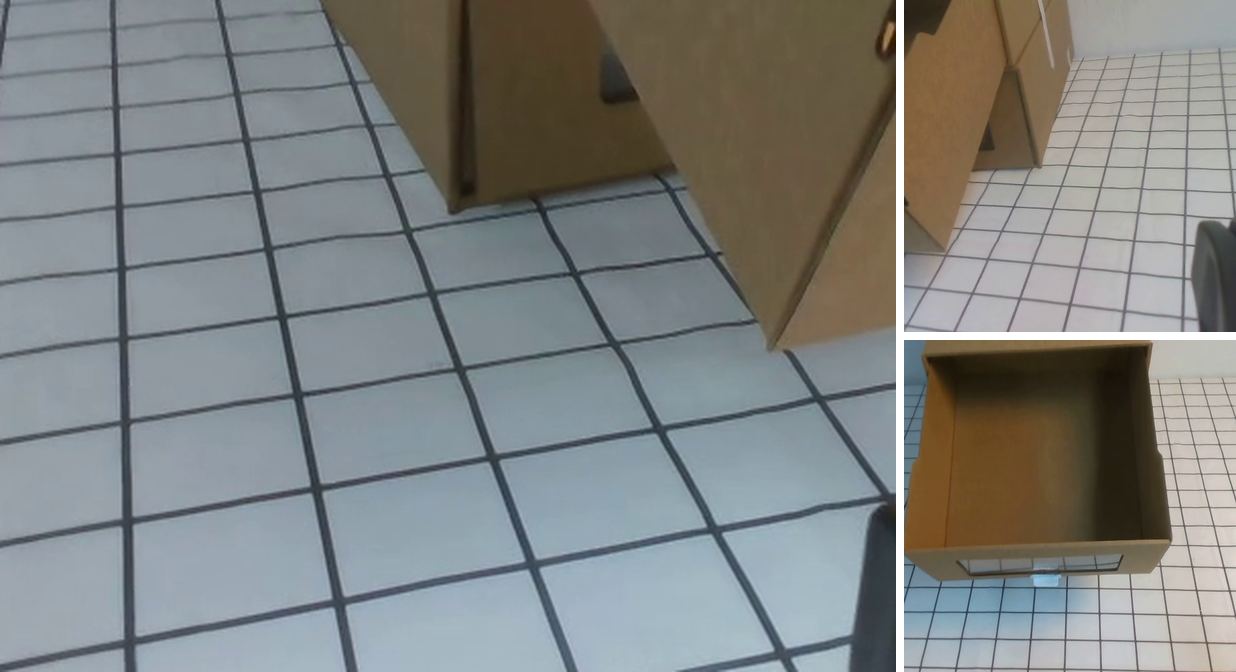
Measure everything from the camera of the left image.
Seen from the camera, of the box seen at (763, 37) and the surface at (723, 661) the further one is the surface at (723, 661).
Seen from the camera, of the surface at (3, 469) and the surface at (233, 145) the further one is the surface at (233, 145).
Seen from the camera, of the surface at (575, 585) and the surface at (834, 382) the further one is the surface at (834, 382).
From the viewpoint of this photo, the surface at (128, 407) is 328 mm away.
